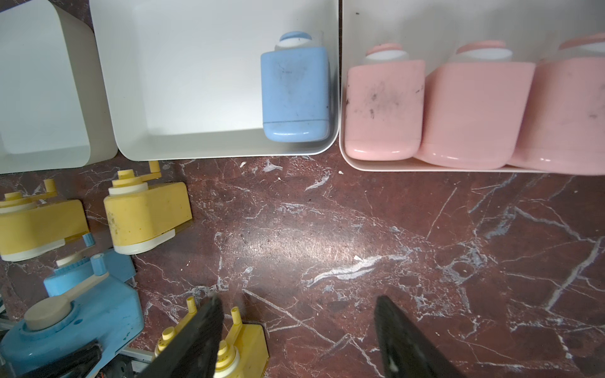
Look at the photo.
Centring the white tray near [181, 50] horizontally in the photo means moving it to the right.
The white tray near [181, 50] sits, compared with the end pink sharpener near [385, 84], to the left in the photo.
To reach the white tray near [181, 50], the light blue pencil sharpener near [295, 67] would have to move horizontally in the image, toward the left.
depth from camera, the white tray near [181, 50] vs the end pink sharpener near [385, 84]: farther
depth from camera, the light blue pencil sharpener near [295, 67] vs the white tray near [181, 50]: closer
